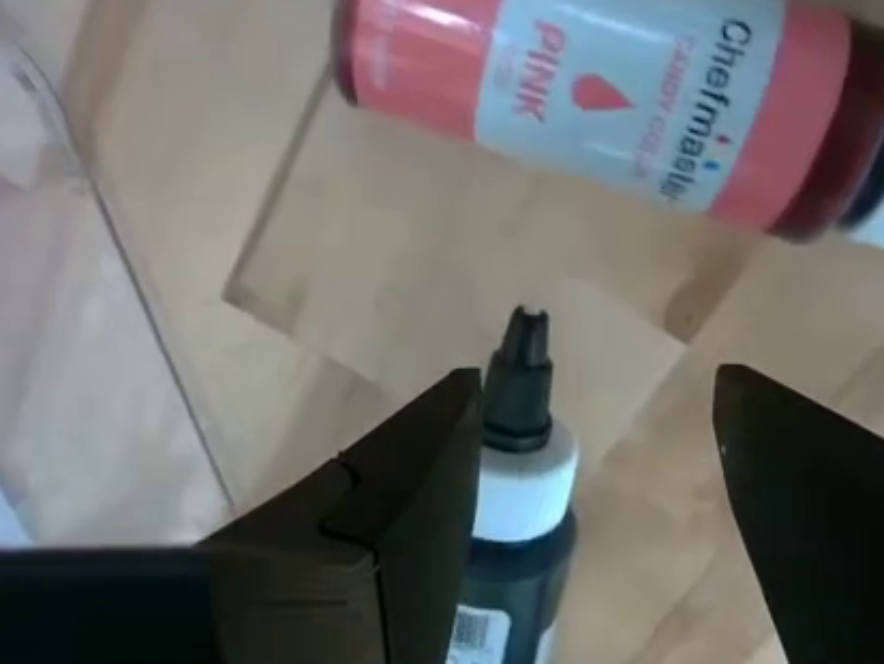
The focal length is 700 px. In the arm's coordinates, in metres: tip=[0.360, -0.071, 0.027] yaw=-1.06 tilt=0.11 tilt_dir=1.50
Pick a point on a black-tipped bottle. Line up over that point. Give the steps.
Black-tipped bottle: at (508, 517)
Spot straight below the gripper: (617, 327)
Error right in the image ≈ -0.019 m
Error up in the image ≈ -0.025 m
Image right, in the arm's axes = (cos(yaw), sin(yaw)) = (cos(-1.06), sin(-1.06)) = (0.489, -0.872)
Image up, in the arm's axes = (-sin(yaw), cos(yaw)) = (0.872, 0.489)
Move = error right × image right + error up × image up = -0.019 × (0.489, -0.872) + (-0.025) × (0.872, 0.489) = (-0.031, 0.004) m
New position = tip + move = (0.360, -0.071) + (-0.031, 0.004) = (0.329, -0.067) m
Length of the move = √((-0.031)² + 0.004²) = 0.031 m
Lined up before moving (within 0.02 m)? 0.031 ≥ 0.02, so no
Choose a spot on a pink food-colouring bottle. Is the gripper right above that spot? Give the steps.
Pink food-colouring bottle: at (692, 103)
Spot straight below the gripper: (617, 327)
Error right in the image ≈ 0.009 m
Error up in the image ≈ 0.047 m
Image right, in the arm's axes = (cos(yaw), sin(yaw)) = (cos(-1.06), sin(-1.06)) = (0.489, -0.872)
Image up, in the arm's axes = (-sin(yaw), cos(yaw)) = (0.872, 0.489)
Move = error right × image right + error up × image up = 0.009 × (0.489, -0.872) + 0.047 × (0.872, 0.489) = (0.045, 0.015) m
New position = tip + move = (0.360, -0.071) + (0.045, 0.015) = (0.405, -0.056) m
Length of the move = √(0.045² + 0.015²) = 0.047 m
Lined up (within 0.02 m)? 0.047 ≥ 0.02, so no
